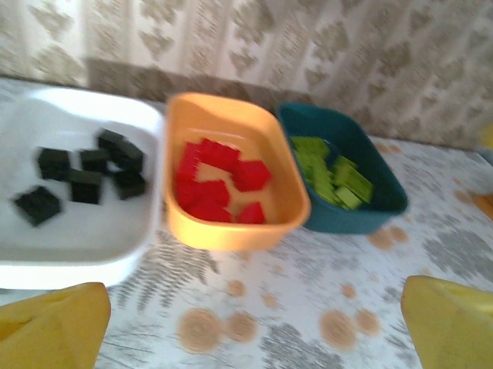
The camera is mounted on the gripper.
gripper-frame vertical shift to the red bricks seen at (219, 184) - 3.7 in down
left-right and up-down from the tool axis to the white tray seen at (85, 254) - 6.5 in left and 4.7 in down
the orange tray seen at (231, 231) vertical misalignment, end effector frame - 3.8 in down
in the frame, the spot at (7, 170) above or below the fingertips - above
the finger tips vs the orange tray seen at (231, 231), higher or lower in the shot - lower
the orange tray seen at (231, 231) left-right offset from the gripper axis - 0.8 in left
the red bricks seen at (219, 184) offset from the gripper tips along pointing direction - 10.8 in
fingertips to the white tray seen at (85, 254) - 10.3 in
